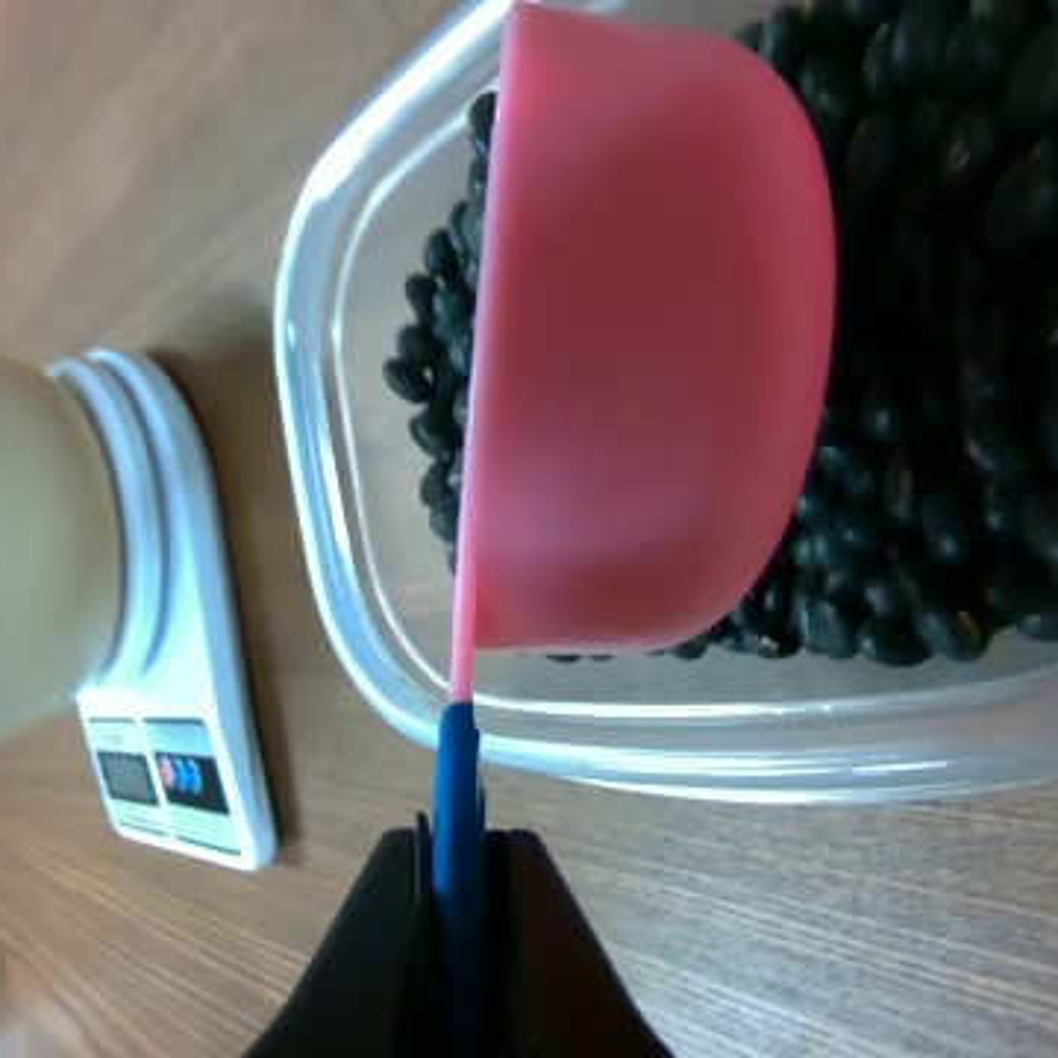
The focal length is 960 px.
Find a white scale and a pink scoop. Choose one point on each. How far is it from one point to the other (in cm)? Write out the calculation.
White scale: pixel (166, 718), depth ≈ 39.4 cm
Pink scoop: pixel (571, 592), depth ≈ 10.1 cm
Offset across the image ≈ 15.3 cm
Depth offset = 39.4 - 10.1 = 29.3 cm
Straight-line distance = √(offset across the image² + depth offset²) = √(15.3² + 29.3²) = 33.1 cm
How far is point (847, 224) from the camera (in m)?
0.132
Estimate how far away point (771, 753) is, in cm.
11.9
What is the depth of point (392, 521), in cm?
19.7
